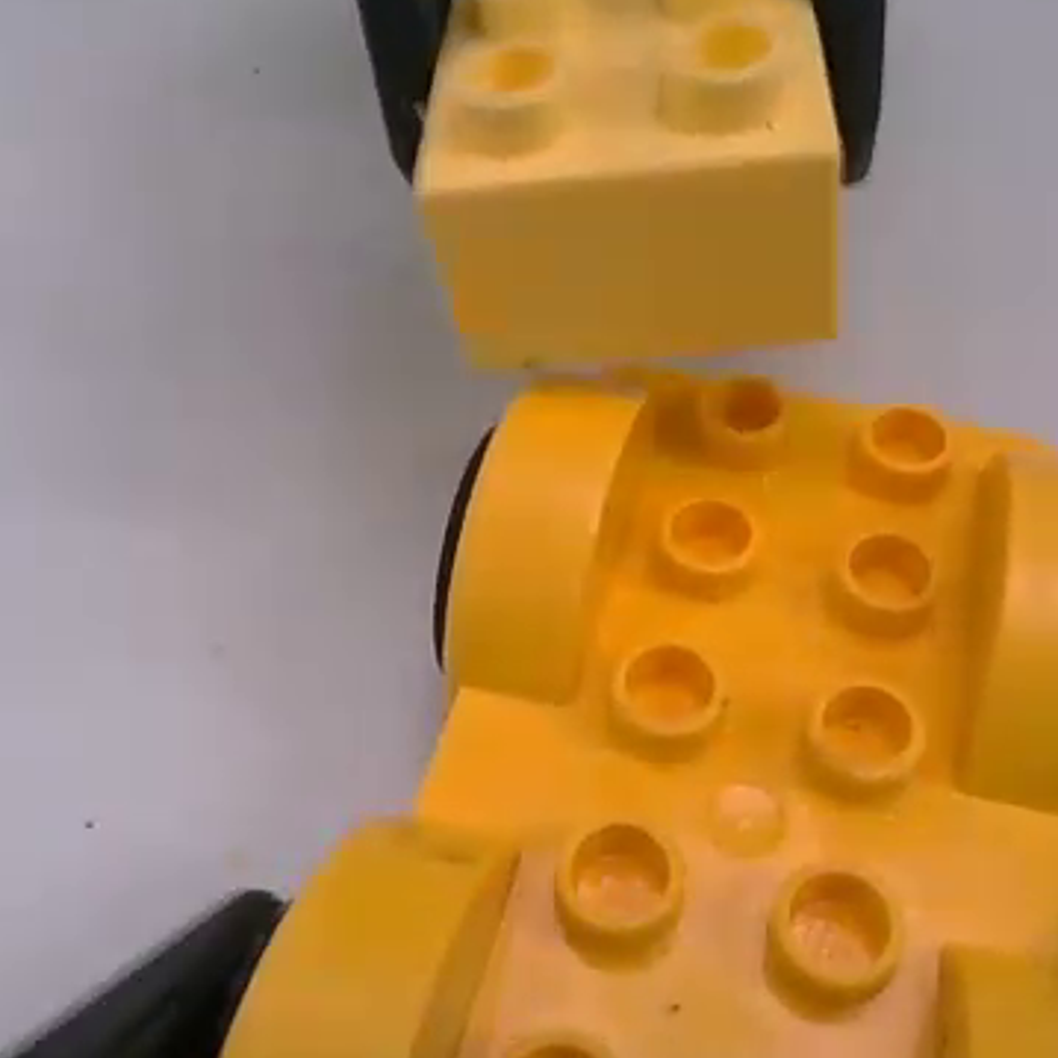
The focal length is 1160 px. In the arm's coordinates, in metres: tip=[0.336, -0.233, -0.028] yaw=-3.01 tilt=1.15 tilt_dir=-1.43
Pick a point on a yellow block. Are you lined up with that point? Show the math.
Yellow block: at (626, 184)
Where the gripper would land, going straight down: (679, 950)
Error right in the picture ≈ -0.002 m
Error up in the picture ≈ 0.042 m
Picture right, in the arm's axes = (cos(yaw), sin(yaw)) = (cos(-3.01), sin(-3.01)) = (-0.991, -0.131)
Picture up, in the arm's axes = (-sin(yaw), cos(yaw)) = (0.131, -0.991)
Move = error right · picture right + error up · picture up = -0.002 · (-0.991, -0.131) + 0.042 · (0.131, -0.991) = (0.007, -0.041) m
Goal = tip + move = (0.336, -0.233) + (0.007, -0.041) = (0.343, -0.274) m
Length of the move = √(0.007² + (-0.041)²) = 0.042 m
Lined up (within 0.02 m)? 0.042 ≥ 0.02, so no
